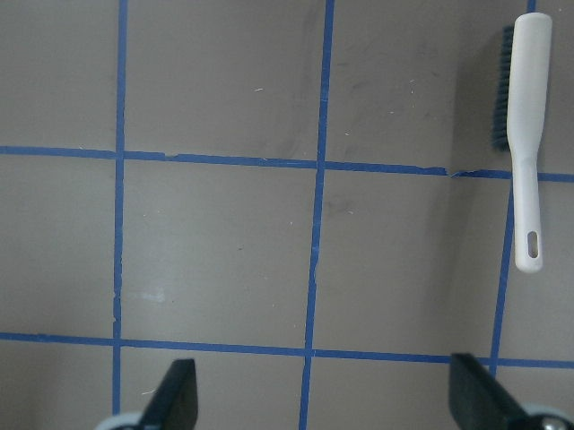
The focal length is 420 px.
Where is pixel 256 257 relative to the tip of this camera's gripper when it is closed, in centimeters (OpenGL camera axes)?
(-5.2, 0.6, -35.9)

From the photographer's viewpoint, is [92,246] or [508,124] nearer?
[508,124]

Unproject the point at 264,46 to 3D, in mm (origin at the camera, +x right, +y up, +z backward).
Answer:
(-28, 201, -490)

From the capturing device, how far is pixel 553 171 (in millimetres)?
505

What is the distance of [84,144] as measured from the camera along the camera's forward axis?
1.656ft

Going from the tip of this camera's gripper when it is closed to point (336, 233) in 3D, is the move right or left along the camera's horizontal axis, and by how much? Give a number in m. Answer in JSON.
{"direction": "right", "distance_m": 0.048}

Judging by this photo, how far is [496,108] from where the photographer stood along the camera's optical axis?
1.631ft

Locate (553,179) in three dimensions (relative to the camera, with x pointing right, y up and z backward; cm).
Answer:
(32.4, 4.5, -50.6)

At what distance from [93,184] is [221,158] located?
160 millimetres

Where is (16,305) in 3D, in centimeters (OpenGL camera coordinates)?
(-34.6, -11.3, -52.8)

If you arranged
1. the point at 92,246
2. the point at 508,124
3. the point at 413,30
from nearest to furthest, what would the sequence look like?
the point at 508,124, the point at 413,30, the point at 92,246

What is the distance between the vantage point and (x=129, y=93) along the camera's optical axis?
0.497 meters

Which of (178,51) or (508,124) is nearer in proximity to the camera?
(508,124)

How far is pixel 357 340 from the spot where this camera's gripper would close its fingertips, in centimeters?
39.2

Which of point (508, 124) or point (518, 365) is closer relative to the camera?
point (508, 124)

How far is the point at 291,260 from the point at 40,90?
1.198 feet

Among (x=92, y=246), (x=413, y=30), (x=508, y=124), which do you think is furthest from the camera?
(x=92, y=246)

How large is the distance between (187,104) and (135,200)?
5.25 inches

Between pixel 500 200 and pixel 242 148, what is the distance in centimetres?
32.1

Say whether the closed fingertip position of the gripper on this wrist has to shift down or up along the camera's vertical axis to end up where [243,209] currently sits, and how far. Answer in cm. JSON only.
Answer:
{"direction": "up", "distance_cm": 6.7}

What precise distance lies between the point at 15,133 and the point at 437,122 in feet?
1.673

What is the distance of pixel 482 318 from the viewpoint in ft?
1.729

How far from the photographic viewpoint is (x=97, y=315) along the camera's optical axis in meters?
0.529

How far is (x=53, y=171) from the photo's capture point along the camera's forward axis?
0.509m

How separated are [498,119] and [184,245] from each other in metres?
0.411

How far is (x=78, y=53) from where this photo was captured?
1.613ft

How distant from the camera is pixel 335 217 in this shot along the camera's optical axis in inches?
20.20
